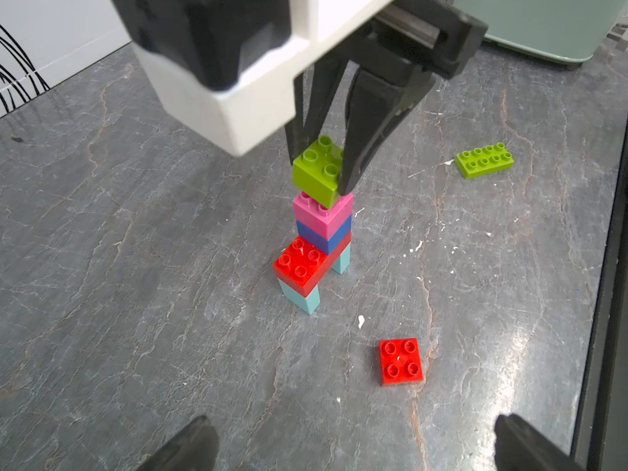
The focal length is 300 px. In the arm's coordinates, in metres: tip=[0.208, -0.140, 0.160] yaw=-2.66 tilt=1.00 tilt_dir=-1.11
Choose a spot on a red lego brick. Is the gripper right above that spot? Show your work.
Red lego brick: pixel (397, 351)
Going straight down, the gripper lands at: (347, 437)
Gap right in the image: about 0.040 m
Gap up in the image: about 0.057 m
Image right, in the arm's axes = (cos(yaw), sin(yaw)) = (cos(-2.66), sin(-2.66)) = (-0.886, -0.463)
Image up, in the arm's axes = (-sin(yaw), cos(yaw)) = (0.463, -0.886)
Move = gap right * image right + gap up * image up = 0.040 * (-0.886, -0.463) + 0.057 * (0.463, -0.886) = (-0.009, -0.069) m
Target = tip + move = (0.208, -0.140) + (-0.009, -0.069) = (0.199, -0.209) m
Length of the move = sqrt((-0.009)^2 + (-0.069)^2) = 0.070 m
Lined up (within 0.02 m)? 0.070 >= 0.02, so no
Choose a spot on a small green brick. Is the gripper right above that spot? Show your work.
Small green brick: pixel (486, 160)
Going straight down, the gripper lands at: (347, 437)
Gap right in the image: about 0.163 m
Gap up in the image: about 0.268 m
Image right, in the arm's axes = (cos(yaw), sin(yaw)) = (cos(-2.66), sin(-2.66)) = (-0.886, -0.463)
Image up, in the arm's axes = (-sin(yaw), cos(yaw)) = (0.463, -0.886)
Move = gap right * image right + gap up * image up = 0.163 * (-0.886, -0.463) + 0.268 * (0.463, -0.886) = (-0.020, -0.313) m
Target = tip + move = (0.208, -0.140) + (-0.020, -0.313) = (0.188, -0.453) m
Length of the move = sqrt((-0.020)^2 + (-0.313)^2) = 0.314 m
Lined up (within 0.02 m)? 0.314 >= 0.02, so no
